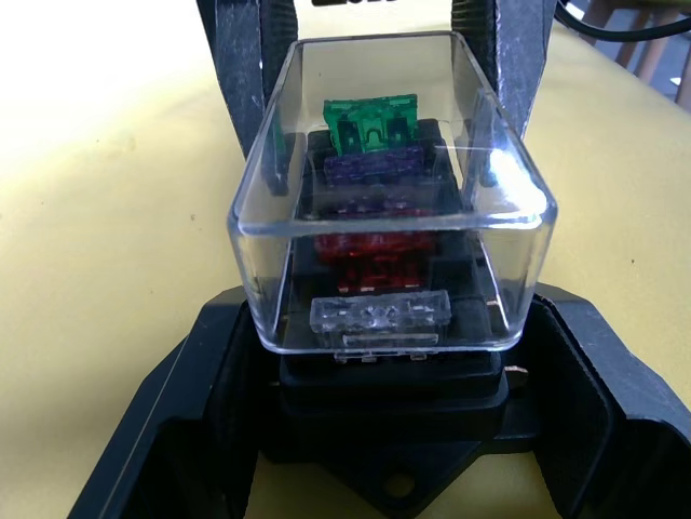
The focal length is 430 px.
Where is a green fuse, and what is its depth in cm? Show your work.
Position in the image: (380, 123)
Endpoints: (329, 128), (415, 121)
Apparent size = sqrt((415 - 329)^2 + (128 - 121)^2) = 86 px
Physical size ≈ 1.8 cm
Depth = focal length * physical size / apparent size = 430 * 1.8 / 86 = 9.0 cm
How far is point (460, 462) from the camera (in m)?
0.070
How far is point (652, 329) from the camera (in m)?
0.097
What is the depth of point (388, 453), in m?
0.071
